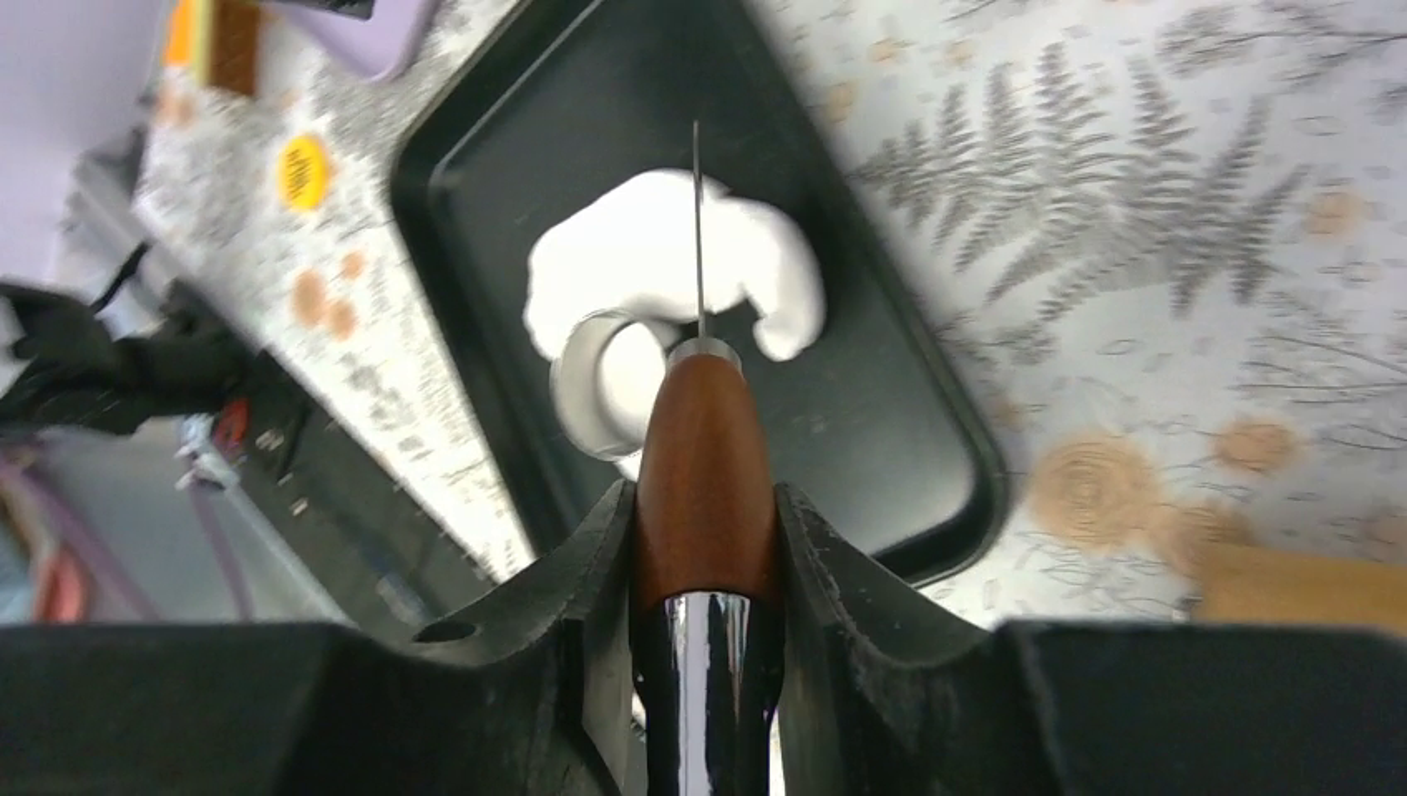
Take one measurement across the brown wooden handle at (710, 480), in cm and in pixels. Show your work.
Real span ~ 2.4 cm
Endpoints: (639, 482), (770, 479)
Apparent span = sqrt((770 - 639)**2 + (482 - 479)**2) = 131 px
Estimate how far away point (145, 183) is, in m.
0.612
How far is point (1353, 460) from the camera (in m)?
0.238
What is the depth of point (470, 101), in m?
0.405
